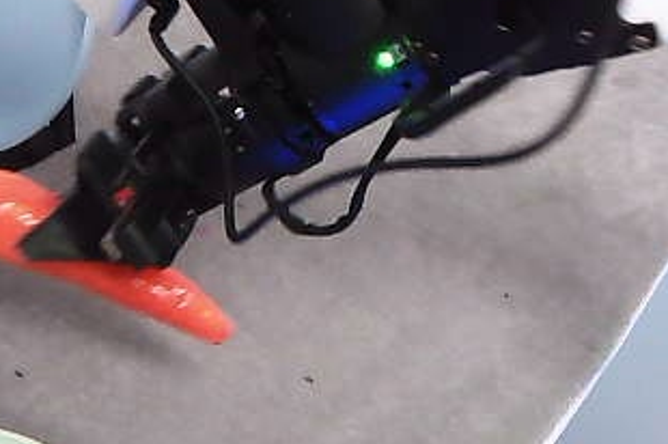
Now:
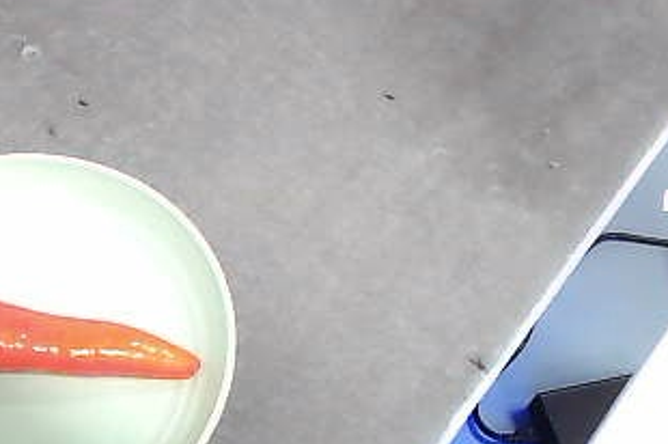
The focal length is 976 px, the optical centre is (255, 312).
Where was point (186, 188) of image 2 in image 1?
out of view
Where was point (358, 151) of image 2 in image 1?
[278, 431]
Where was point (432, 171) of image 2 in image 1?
out of view
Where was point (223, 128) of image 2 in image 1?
[151, 403]
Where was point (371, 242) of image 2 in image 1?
out of view
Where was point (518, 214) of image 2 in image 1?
out of view
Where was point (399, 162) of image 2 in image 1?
[316, 443]
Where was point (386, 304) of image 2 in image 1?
out of view
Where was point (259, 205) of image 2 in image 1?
out of view
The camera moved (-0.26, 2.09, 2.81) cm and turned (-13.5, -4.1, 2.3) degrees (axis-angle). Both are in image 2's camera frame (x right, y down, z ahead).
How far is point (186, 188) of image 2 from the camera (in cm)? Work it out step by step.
In image 1: out of view, so can't triangulate
Depth ~ 49.7 cm
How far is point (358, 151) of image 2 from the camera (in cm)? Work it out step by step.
In image 1: (278, 431)
Lens distortion: small
Corrected for the turn = (278, 431) rotated by (13.5, 4.1, -2.3) degrees = (349, 197)
Parallax in y = 197 - 151 = 46 px
Pixels from centre = 197 - 312 = -115 px
Depth = (focal length * move down - pixels from centre * move ahead) / parallax = (976 * 2.09 - (-115) * 2.81) / 46 = (2039.84 - (-323.15)) / 46 = 2362.99 / 46 = 51.4 cm
